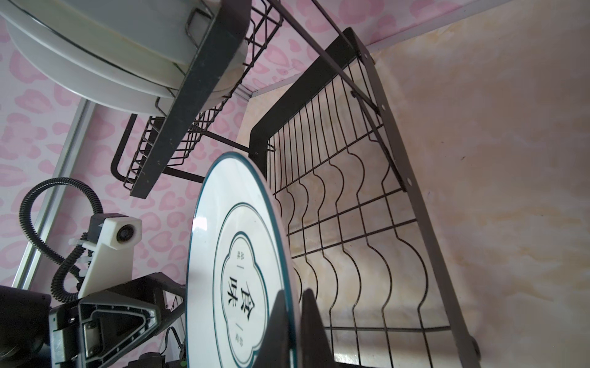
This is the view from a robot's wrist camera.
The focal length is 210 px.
Operator: What's the range from the camera to the spot at pixel 183,230 in millimetres? Format: JSON
Robot: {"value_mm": 767}
Operator: Estimate how far from the lens the spot at pixel 203,345 is. In millimetres, please. Format: JSON
Robot: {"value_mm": 199}
Operator: Checking: how far is the spot at pixel 81,219 from my camera right now in millimetres? Format: JSON
Robot: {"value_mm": 600}
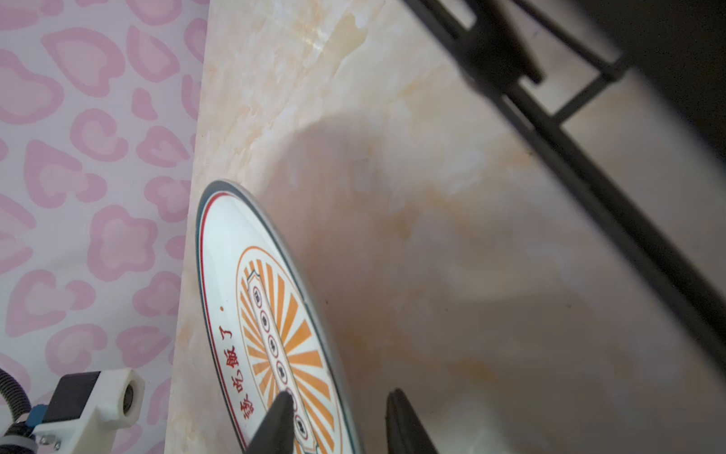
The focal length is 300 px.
Operator: What's the range from the camera to the spot at pixel 529,261 in millimetres? Format: JSON
Robot: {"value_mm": 99}
Operator: Estimate how far from the lens the spot at pixel 401,328 is. In millimetres, please. Format: JSON
Robot: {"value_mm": 129}
Operator: Checking: how far is the spot at pixel 249,353 from my camera right now in millimetres? Format: JSON
Robot: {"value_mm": 182}
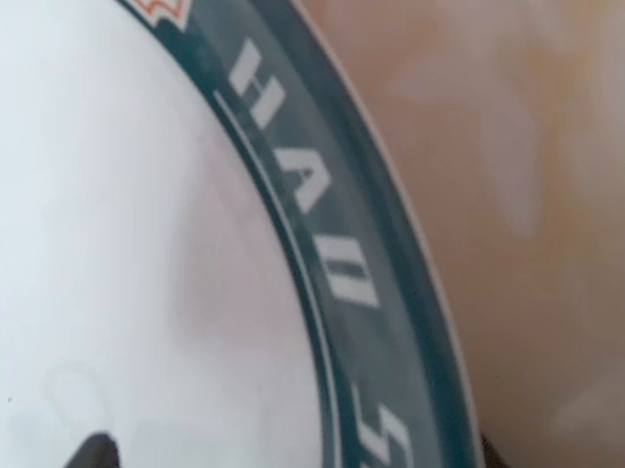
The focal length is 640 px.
Operator: What's the range from the camera to the spot at pixel 213,227 in millimetres? Format: JSON
Robot: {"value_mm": 103}
Operator: Estimate how far from the lens the spot at pixel 506,187 is. In millimetres, please. Format: JSON
Robot: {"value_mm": 91}
Operator: Checking: how far is the spot at pixel 133,115 from my camera right now in millimetres? Format: JSON
Robot: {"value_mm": 103}
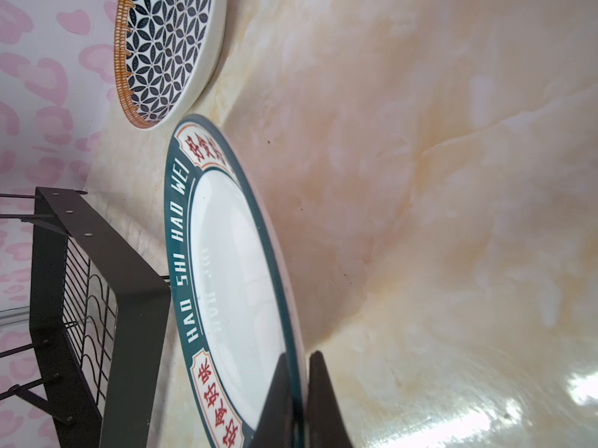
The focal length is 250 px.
Operator: What's the range from the camera to the spot at pixel 80,229 in millimetres? Format: JSON
Robot: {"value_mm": 326}
Operator: Estimate how far from the lens the spot at pixel 520,44 is. In millimetres, please. Format: JSON
Robot: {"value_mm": 122}
Operator: Checking: how far is the spot at pixel 457,50 from my camera right now in millimetres? Format: JSON
Robot: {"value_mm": 137}
